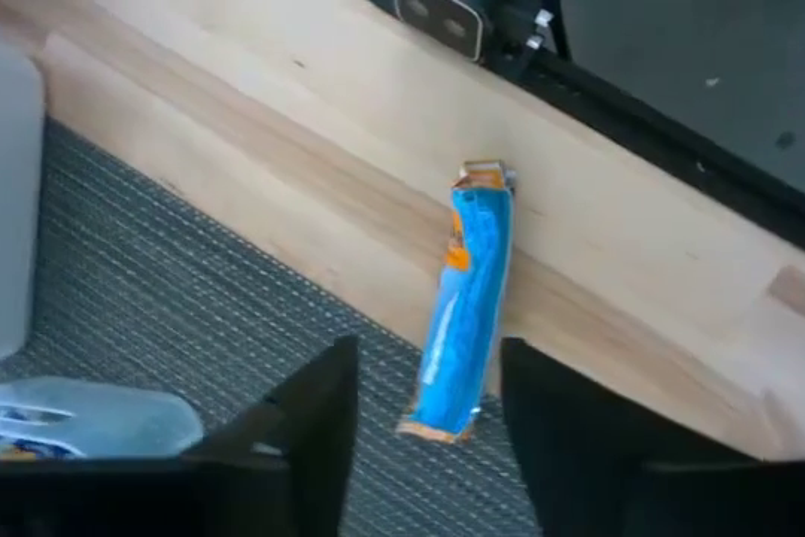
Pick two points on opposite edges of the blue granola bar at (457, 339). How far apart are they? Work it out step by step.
Physical size ≈ 13.3 cm
Edge pixels: (434, 441), (497, 162)
Size in pixels = √((497 - 434)² + (441 - 162)²) = 286 px
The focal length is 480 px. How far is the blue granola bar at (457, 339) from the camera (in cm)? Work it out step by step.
Distance = focal length × physical size / size in pixels = 480 × 13.3 / 286 = 22.3 cm
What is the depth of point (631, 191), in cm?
21.6
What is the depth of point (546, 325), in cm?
22.9
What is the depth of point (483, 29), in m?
0.185
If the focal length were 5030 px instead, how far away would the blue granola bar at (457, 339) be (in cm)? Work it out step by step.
Distance = focal length × physical size / size in pixels = 5030 × 13.3 / 286 = 233.9 cm
